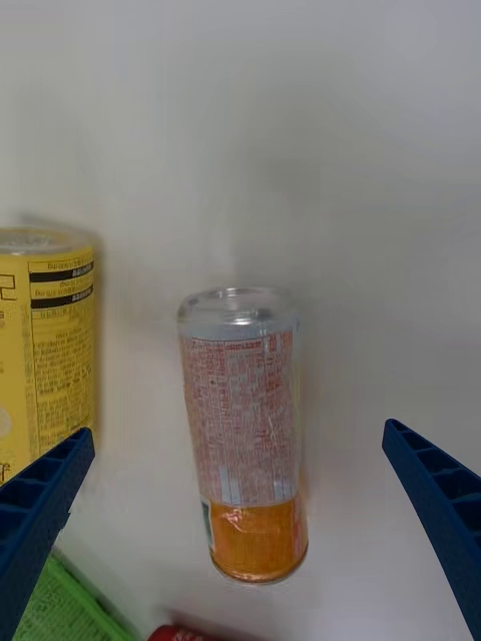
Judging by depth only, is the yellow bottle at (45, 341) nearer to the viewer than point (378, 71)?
No
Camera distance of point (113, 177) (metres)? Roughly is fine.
0.21
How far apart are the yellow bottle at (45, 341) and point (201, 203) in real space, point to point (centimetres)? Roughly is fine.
10
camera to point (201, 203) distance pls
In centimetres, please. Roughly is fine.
19
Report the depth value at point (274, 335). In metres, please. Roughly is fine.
0.15
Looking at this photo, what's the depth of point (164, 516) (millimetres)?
276
